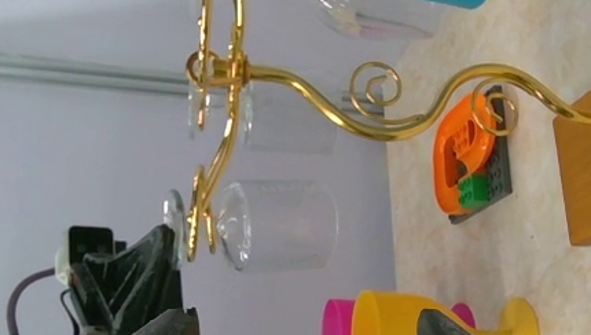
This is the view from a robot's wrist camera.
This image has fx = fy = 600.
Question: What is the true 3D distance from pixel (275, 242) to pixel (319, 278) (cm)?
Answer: 57.1 centimetres

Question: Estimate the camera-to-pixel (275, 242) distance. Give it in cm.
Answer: 41.0 centimetres

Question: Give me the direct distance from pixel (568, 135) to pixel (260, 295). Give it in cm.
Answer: 56.0 centimetres

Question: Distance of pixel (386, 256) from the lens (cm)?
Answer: 100.3 centimetres

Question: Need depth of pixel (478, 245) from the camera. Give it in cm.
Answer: 68.4 centimetres

